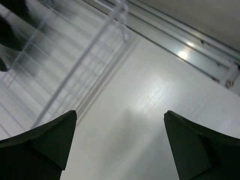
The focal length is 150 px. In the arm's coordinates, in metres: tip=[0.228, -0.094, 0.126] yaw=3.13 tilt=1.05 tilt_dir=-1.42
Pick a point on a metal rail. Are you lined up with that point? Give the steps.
Metal rail: pixel (195, 48)
Spot straight below the gripper: (140, 114)
Gap right in the image ≈ 0.106 m
Gap up in the image ≈ 0.121 m
Image right, in the arm's axes = (cos(yaw), sin(yaw)) = (cos(3.13), sin(3.13)) = (-1.000, 0.012)
Image up, in the arm's axes = (-sin(yaw), cos(yaw)) = (-0.012, -1.000)
Move = gap right × image right + gap up × image up = 0.106 × (-1.000, 0.012) + 0.121 × (-0.012, -1.000) = (-0.107, -0.120) m
Goal = tip + move = (0.228, -0.094) + (-0.107, -0.120) = (0.121, -0.214) m
Distance to move = √((-0.107)² + (-0.120)²) = 0.161 m
Lined up (within 0.02 m)? 0.161 ≥ 0.02, so no
